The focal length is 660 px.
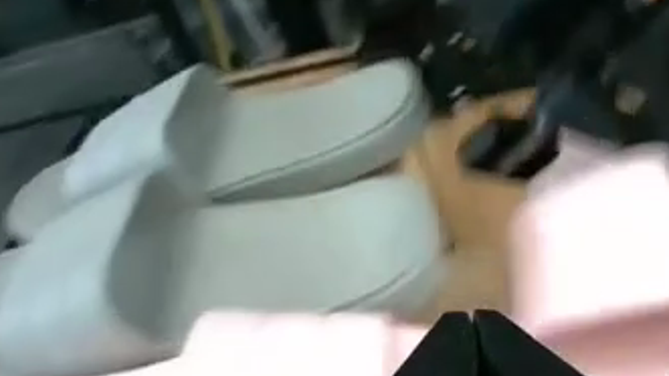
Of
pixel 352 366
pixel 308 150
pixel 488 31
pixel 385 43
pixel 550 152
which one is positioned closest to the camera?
pixel 352 366

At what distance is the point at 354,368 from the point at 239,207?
158 mm

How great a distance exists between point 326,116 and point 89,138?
0.462 feet

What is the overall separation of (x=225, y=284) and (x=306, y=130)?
4.49 inches

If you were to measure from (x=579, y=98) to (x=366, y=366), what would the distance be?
166mm

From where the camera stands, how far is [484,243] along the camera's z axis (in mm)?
510

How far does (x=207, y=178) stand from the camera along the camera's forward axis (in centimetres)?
37.0

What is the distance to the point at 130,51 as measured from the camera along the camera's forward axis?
137.23 inches

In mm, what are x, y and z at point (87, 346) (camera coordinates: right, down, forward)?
(-101, 66, 279)

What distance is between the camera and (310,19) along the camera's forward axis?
1010 millimetres

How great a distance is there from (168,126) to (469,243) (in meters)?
0.26

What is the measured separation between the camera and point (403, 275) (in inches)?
10.95

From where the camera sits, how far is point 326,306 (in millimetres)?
277

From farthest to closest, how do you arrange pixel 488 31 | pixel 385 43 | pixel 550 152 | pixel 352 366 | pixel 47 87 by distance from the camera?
1. pixel 47 87
2. pixel 385 43
3. pixel 550 152
4. pixel 488 31
5. pixel 352 366

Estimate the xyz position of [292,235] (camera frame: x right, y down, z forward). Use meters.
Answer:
(-0.020, 0.023, 0.320)

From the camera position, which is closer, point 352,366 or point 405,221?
point 352,366

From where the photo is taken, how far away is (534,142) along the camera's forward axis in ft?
1.08

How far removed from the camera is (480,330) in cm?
9.2

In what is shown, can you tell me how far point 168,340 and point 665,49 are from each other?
9.95 inches

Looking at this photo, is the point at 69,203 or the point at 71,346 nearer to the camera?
the point at 71,346

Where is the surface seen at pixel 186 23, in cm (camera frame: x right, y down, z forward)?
(-48.1, -54.3, 227.9)

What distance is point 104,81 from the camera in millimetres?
3303

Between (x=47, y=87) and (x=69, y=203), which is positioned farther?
(x=47, y=87)
